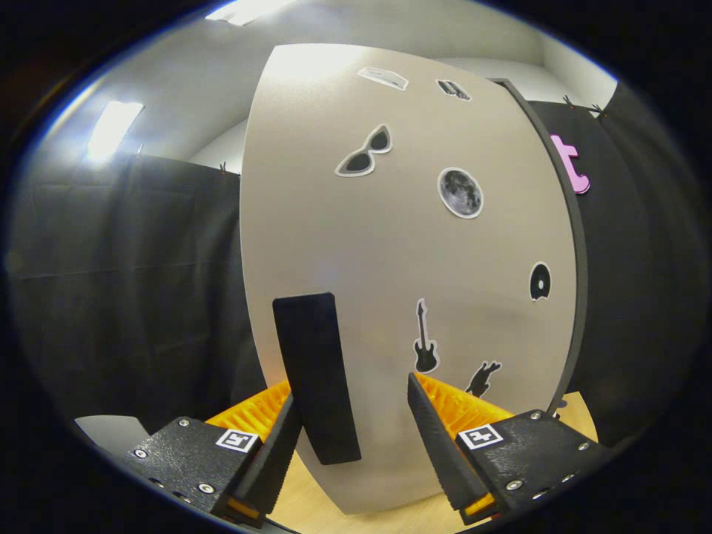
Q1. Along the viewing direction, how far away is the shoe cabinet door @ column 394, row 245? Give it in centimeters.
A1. 14.7 cm

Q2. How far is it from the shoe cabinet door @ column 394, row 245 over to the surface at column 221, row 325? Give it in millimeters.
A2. 1287 mm

